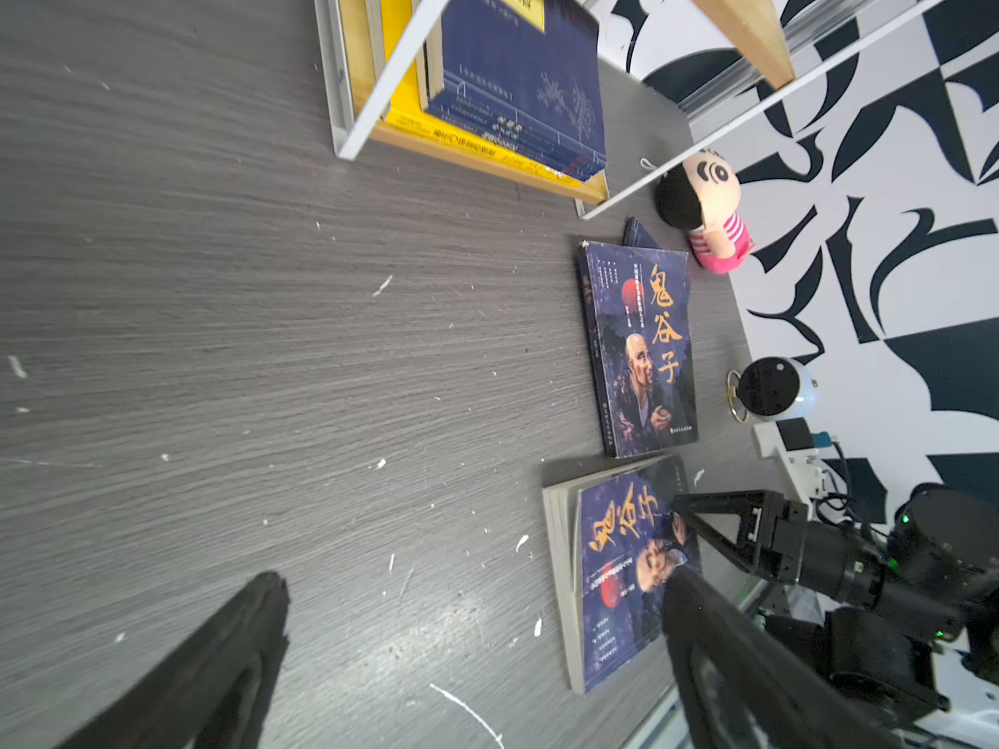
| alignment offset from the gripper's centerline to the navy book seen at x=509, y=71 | 32 millimeters to the right; 126 millimeters up |
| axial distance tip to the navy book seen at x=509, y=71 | 309 millimeters |
